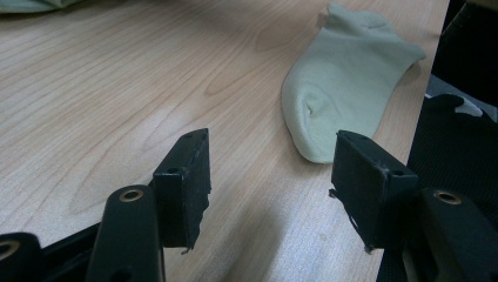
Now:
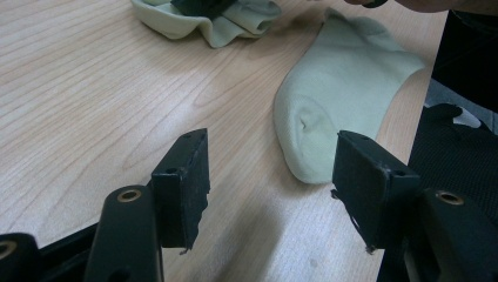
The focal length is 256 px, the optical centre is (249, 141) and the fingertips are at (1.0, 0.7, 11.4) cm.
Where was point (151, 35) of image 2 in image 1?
[162, 30]
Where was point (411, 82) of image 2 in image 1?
[413, 72]
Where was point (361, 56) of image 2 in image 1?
[363, 48]
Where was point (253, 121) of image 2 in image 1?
[262, 108]
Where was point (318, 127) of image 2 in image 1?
[324, 113]
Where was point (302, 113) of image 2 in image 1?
[308, 99]
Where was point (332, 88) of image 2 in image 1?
[337, 77]
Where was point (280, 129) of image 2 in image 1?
[288, 115]
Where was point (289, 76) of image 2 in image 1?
[295, 67]
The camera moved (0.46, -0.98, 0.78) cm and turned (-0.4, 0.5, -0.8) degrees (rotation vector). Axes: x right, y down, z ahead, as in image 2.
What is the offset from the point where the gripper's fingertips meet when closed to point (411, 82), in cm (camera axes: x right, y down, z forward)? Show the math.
Same point in image 1: (413, 72)
Lens distortion: small
Without the rotation = (413, 72) rotated by (0.4, -0.5, 0.8) degrees = (411, 73)
Disparity in y = 73 - 82 = -9 px, too small to triangulate
Depth: about 21.6 cm
Right of the camera: about 13.9 cm
Down from the camera: about -5.0 cm
From the fingertips = (right, down, depth) - fingertips = (13.9, -5.0, 21.6) - (1.0, 0.7, 11.4) = (12.9, -5.7, 10.2) cm
Between the fingers? no
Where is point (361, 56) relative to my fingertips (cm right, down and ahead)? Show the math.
Same point in image 1: (363, 48)
Lens distortion: small
Without the rotation = (363, 48) rotated by (0.4, -0.5, 0.8) degrees = (362, 48)
Disparity in y = 48 - 56 = -8 px, too small to triangulate
Depth: about 20.2 cm
Right of the camera = (x - centre x) * depth / focal length = (361 - 249) * 20.2 / 256 = 8.8 cm
Down from the camera = (y - centre y) * depth / focal length = (56 - 141) * 20.2 / 256 = -6.7 cm
From the fingertips = (right, down, depth) - fingertips = (8.8, -6.7, 20.2) - (1.0, 0.7, 11.4) = (7.8, -7.4, 8.8) cm
Between the fingers? no
